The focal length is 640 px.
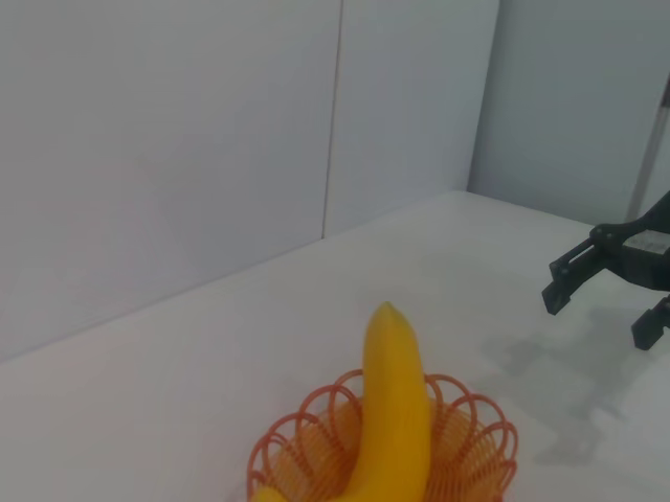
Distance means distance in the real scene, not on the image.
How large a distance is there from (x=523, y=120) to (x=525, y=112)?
0.040ft

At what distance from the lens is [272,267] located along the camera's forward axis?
0.676 metres

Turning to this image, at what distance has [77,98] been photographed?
0.459 meters

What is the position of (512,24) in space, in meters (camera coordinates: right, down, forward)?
(0.263, -0.328, 0.919)

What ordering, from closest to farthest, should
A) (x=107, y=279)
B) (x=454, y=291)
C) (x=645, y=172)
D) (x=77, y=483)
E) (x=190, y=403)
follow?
(x=77, y=483)
(x=190, y=403)
(x=107, y=279)
(x=454, y=291)
(x=645, y=172)

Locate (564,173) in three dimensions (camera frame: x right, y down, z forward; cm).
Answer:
(34.3, -11.7, 93.1)

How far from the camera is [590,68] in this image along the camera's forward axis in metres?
0.871

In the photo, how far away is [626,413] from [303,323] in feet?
0.878

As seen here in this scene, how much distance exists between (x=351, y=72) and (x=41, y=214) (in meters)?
0.370

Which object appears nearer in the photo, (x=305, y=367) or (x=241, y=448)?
(x=241, y=448)

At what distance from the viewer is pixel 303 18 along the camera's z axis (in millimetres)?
612

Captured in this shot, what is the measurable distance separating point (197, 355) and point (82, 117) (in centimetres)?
20.0

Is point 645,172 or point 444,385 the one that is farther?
point 645,172

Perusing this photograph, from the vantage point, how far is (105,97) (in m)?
0.476

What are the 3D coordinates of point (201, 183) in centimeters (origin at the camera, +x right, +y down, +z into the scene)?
(-11.4, -6.4, 57.8)

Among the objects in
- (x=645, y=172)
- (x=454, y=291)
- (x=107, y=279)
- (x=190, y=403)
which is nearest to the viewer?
(x=190, y=403)

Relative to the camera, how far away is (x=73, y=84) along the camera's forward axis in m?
0.453

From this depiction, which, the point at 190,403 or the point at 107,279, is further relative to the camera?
the point at 107,279

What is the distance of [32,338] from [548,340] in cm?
43.3

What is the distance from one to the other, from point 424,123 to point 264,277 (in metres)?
0.348

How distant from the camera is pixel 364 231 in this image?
0.798 metres

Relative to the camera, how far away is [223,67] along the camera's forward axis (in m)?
0.553

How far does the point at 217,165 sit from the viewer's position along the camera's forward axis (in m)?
0.586
